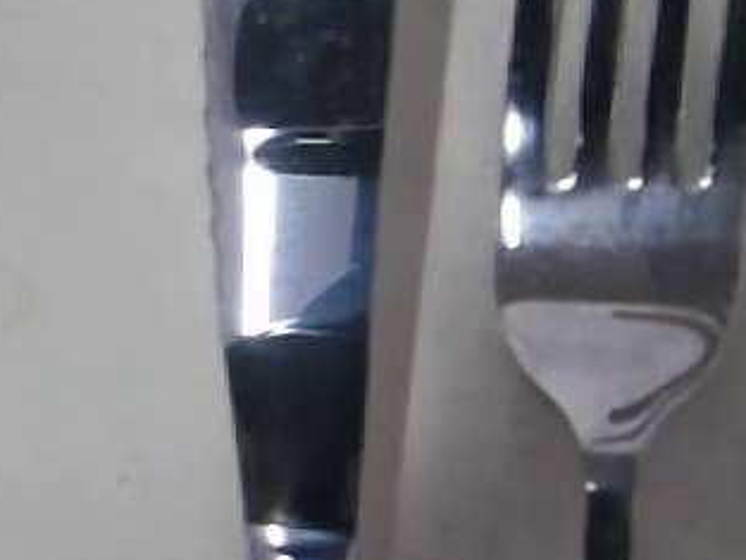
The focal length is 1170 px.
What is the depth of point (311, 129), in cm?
9.7
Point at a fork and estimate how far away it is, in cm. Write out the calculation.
Position in the image: (620, 251)
Opposite edges: (503, 331), (716, 355)
Size in the image = sqrt((716 - 503)^2 + (355 - 331)^2) = 214 px
Actual size ≈ 2.2 cm
Depth = focal length * actual size / size in the image = 1170 * 2.2 / 214 = 12.0 cm
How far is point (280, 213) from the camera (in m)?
0.098
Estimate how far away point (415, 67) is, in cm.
12.7
